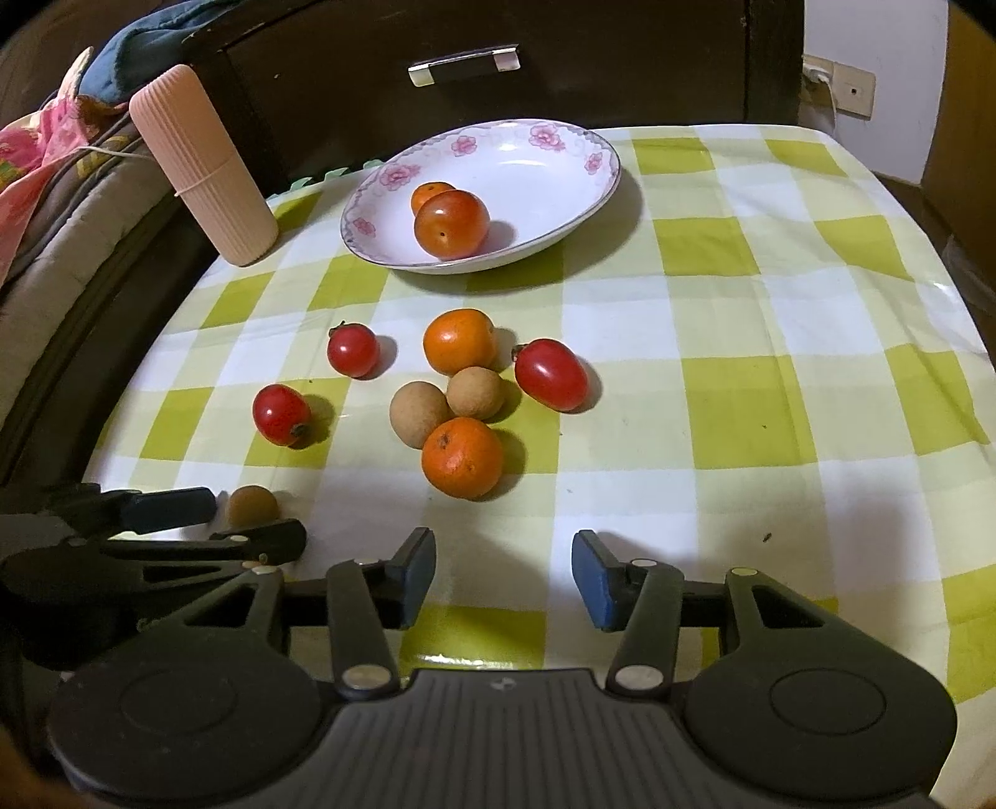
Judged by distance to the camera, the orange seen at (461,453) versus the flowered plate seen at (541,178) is closer.
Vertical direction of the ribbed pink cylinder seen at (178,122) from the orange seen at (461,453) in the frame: up
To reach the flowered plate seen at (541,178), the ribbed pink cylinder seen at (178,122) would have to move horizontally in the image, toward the right.
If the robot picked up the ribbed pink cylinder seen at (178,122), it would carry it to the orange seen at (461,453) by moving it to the right in the frame.
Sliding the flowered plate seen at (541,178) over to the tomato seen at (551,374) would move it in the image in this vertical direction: down.
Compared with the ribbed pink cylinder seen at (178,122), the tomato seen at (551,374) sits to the right in the photo.
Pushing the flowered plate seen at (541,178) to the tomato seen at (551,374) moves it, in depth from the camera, closer
